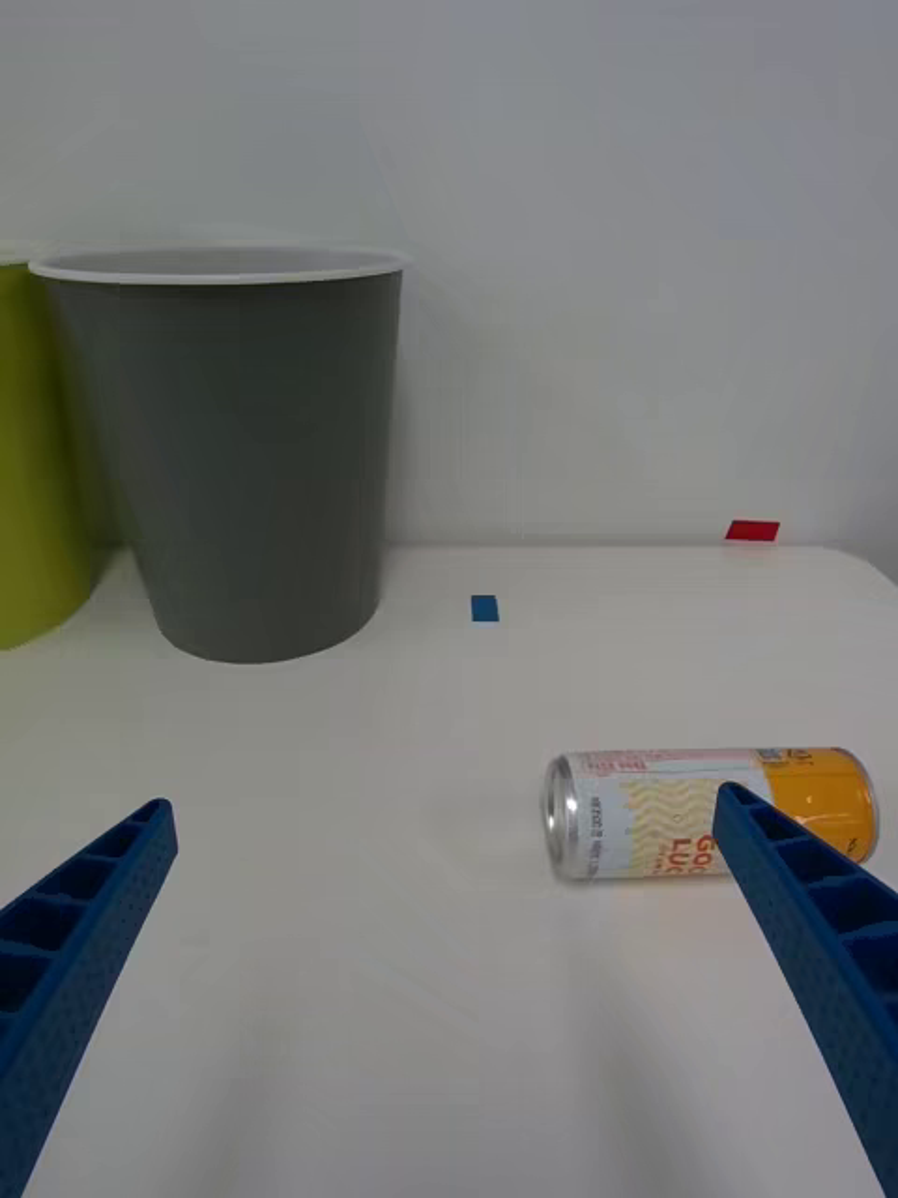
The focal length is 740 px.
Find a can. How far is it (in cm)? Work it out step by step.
Pixel: (646, 818)
Edge pixels: (709, 751), (710, 875)
Size in pixels = √((710 - 709)² + (875 - 751)²) = 124 px
Real size ≈ 5.2 cm
Distance = focal length · real size / size in pixels = 740 · 5.2 / 124 = 31.0 cm
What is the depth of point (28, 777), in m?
0.370
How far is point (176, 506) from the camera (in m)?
0.399
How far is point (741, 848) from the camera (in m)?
0.126
